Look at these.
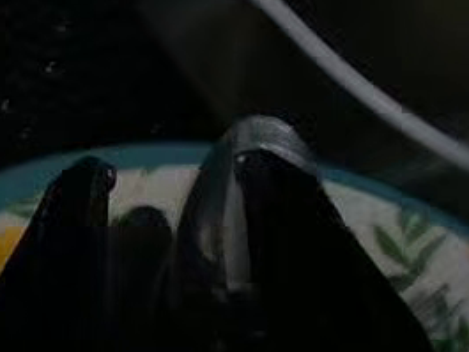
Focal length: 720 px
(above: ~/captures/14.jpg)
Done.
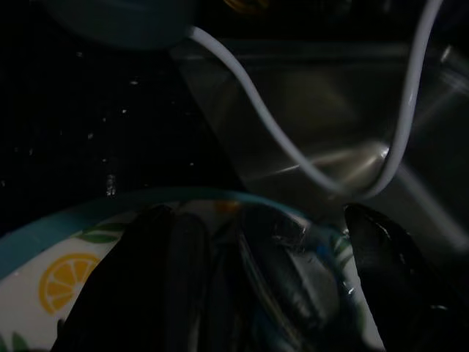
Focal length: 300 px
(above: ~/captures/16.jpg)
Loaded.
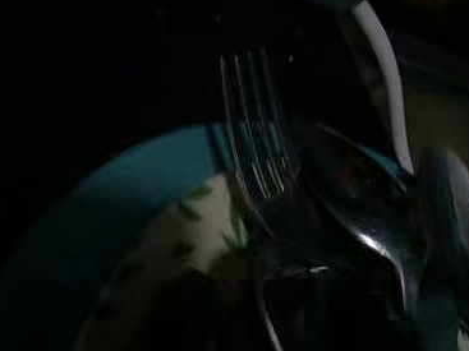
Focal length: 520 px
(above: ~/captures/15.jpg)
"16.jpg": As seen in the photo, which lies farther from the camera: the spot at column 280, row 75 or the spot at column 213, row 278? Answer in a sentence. The farther one is the spot at column 280, row 75.
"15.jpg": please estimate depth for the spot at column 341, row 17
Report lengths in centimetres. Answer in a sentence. It's 28.4 cm away.
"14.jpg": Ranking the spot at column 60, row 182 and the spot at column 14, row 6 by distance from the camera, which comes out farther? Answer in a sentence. The more distant is the spot at column 14, row 6.
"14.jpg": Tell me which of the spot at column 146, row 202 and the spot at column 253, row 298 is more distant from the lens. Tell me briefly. the spot at column 146, row 202
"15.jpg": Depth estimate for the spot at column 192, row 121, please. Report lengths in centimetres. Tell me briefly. Close to 17.3 cm.
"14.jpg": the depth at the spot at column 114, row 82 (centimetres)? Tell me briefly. About 26.8 cm.
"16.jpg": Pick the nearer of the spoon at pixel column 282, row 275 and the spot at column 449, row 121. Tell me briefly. the spoon at pixel column 282, row 275
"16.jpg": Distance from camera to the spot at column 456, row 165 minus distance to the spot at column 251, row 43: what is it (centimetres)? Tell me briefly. By about 23.8 cm.
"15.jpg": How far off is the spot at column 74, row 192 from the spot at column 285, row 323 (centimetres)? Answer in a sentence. They're about 5.4 cm apart.
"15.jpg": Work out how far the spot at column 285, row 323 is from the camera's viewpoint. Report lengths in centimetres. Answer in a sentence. The camera is 9.4 cm from the spot at column 285, row 323.
